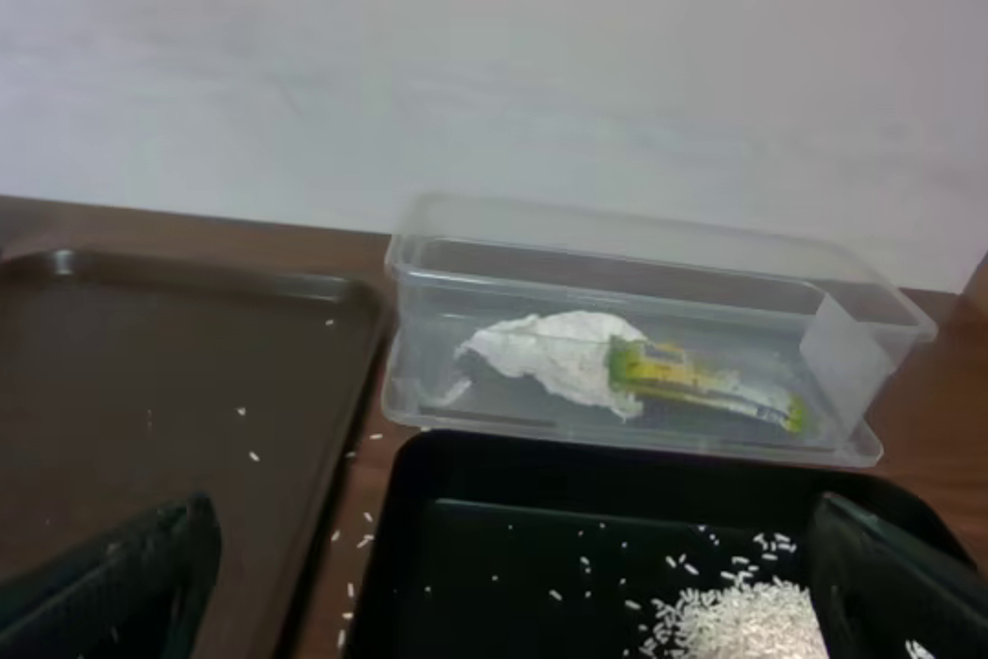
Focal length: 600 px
> Identify the one nearer the gripper fingertips: the brown tray at [103, 356] or the black tray at [505, 506].
The black tray.
